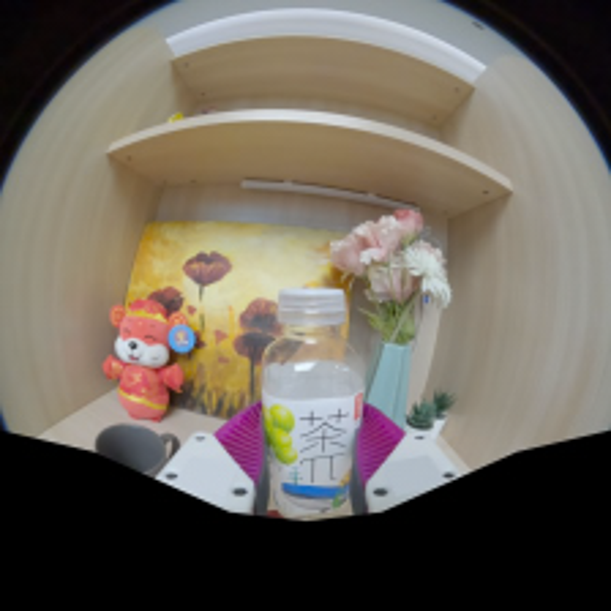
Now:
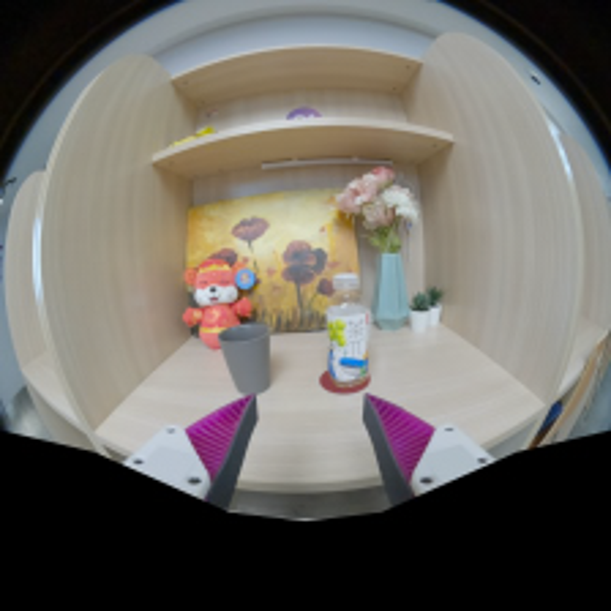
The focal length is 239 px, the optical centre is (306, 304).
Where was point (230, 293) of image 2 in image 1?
[156, 355]
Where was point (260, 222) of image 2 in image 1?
[221, 261]
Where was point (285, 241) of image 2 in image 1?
[247, 296]
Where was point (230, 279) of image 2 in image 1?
[160, 336]
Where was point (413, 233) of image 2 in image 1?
[428, 311]
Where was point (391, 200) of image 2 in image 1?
[416, 264]
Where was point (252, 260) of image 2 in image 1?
[199, 313]
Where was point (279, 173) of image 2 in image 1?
[265, 198]
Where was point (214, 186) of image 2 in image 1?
[182, 201]
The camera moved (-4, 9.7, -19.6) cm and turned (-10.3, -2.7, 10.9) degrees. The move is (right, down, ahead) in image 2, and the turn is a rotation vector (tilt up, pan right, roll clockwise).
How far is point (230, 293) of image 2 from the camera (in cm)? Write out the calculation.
Same point in image 1: (156, 355)
Lens distortion: too large to triangulate
Depth by eye ≈ 56.7 cm
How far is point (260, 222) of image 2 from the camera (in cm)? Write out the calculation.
Same point in image 1: (221, 261)
Lens distortion: small
With the camera's turn undone = (221, 261) rotated by (10.3, 2.7, -10.9) degrees = (219, 233)
Parallax in x = 219 − 260 = -41 px
Pixels from centre = 219 − 306 = -87 px
Depth = (focal length × move right − pixels from centre × move ahead) / parallax = (239 × (-4) − (-87) × (-19.6)) / (-41) = (-956 − 1705.2) / (-41) = -2661.2 / (-41) = 64.9 cm
